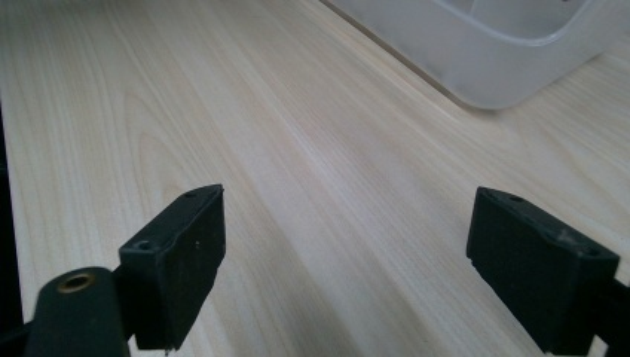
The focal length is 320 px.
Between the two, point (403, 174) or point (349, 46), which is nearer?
point (403, 174)

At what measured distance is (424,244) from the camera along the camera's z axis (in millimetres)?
143

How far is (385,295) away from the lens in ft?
0.429

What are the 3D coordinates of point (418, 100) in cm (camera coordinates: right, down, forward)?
(6.2, -4.7, 19.3)

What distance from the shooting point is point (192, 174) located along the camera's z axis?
16.7 cm

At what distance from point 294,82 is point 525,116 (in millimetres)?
137

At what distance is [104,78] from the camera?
0.214 metres

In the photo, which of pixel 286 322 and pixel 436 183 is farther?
pixel 436 183

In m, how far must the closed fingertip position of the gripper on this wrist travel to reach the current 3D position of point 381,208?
0.047

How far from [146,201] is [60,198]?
45mm

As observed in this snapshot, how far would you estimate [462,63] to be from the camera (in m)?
0.167

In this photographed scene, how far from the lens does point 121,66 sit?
220 millimetres

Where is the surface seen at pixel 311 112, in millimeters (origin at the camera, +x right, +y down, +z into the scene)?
(-2, -39, 190)

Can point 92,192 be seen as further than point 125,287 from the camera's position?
Yes

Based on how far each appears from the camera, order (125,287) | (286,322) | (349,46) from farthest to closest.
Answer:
(349,46)
(286,322)
(125,287)

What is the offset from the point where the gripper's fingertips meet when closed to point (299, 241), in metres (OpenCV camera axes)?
(-0.016, 0.022, 0.033)

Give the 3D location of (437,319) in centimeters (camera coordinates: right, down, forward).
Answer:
(4.8, 5.5, 12.5)

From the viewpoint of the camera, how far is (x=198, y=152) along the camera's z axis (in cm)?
17.5

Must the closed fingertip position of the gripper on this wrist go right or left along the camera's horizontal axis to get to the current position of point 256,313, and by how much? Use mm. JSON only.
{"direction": "left", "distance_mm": 32}

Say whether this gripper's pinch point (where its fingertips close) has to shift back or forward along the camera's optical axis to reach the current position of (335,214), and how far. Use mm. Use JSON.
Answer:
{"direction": "forward", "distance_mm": 39}

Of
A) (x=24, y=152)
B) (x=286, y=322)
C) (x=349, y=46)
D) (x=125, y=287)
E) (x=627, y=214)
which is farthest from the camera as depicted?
(x=349, y=46)

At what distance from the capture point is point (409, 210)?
0.499 feet

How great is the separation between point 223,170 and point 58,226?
81 mm

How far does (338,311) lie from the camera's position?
12.8 centimetres

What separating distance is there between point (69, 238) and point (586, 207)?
243 mm

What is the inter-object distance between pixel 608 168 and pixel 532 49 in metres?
0.077
